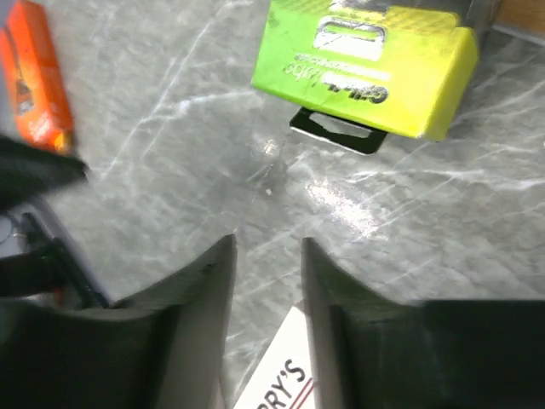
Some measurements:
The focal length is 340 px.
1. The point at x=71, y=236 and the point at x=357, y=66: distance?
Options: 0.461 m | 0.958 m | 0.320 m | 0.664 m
0.461 m
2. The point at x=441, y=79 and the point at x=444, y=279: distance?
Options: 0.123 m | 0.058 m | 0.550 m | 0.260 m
0.123 m
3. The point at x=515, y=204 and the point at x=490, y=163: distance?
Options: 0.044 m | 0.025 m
0.025 m
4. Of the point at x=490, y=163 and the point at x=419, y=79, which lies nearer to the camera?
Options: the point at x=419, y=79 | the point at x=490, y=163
the point at x=419, y=79
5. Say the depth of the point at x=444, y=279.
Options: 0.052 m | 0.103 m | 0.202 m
0.202 m
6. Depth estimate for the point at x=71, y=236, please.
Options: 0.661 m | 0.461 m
0.461 m
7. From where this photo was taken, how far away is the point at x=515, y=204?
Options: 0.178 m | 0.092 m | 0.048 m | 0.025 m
0.178 m
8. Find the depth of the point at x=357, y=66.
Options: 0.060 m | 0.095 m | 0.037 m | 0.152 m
0.152 m
